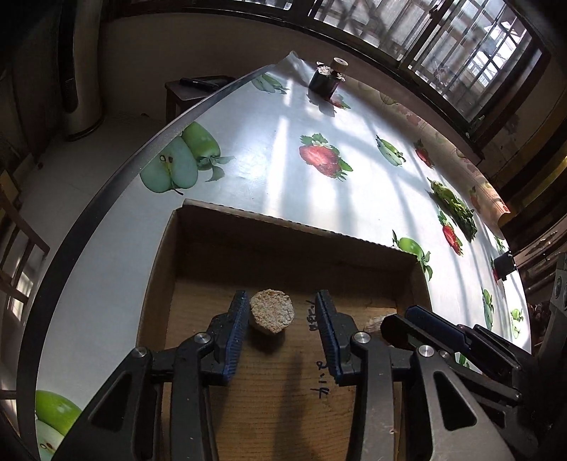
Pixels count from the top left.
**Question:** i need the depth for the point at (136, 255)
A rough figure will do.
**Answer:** 0.12 m

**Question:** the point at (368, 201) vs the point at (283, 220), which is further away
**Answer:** the point at (368, 201)

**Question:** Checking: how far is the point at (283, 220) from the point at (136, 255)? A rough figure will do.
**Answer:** 0.10 m

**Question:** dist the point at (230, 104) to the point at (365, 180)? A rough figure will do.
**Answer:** 0.20 m

